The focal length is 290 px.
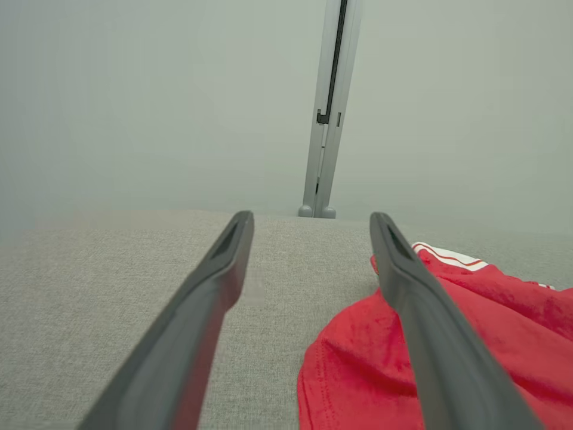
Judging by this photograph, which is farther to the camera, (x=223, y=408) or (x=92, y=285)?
(x=92, y=285)

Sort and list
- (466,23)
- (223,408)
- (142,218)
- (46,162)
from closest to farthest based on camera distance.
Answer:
(223,408) < (142,218) < (466,23) < (46,162)

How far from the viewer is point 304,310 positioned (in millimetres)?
288

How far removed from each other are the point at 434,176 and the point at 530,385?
67.3 cm

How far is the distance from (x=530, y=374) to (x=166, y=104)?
75.6 centimetres

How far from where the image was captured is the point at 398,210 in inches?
33.06

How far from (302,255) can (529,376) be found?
242 millimetres

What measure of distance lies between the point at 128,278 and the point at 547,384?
0.39m

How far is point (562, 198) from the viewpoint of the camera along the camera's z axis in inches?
33.93

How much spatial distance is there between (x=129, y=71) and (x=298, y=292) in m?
0.62

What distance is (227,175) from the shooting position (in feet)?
2.49

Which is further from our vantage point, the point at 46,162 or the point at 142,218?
the point at 46,162

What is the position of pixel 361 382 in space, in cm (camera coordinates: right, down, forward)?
(5.7, 12.7, 21.9)

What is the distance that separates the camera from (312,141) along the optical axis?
0.73 metres

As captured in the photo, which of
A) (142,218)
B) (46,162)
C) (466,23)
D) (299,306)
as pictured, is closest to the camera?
(299,306)

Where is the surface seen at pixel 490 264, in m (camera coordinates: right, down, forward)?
(0.285, 0.069, 0.390)

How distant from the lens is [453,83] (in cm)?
68.4

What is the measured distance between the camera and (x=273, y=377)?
8.97 inches

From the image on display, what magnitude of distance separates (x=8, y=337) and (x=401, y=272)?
1.058 ft

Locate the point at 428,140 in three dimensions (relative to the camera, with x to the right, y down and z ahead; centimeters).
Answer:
(37.7, -19.8, 74.8)

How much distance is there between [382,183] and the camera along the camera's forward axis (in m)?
0.80

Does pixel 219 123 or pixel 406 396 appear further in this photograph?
pixel 219 123

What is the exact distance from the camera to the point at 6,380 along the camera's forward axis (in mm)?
213
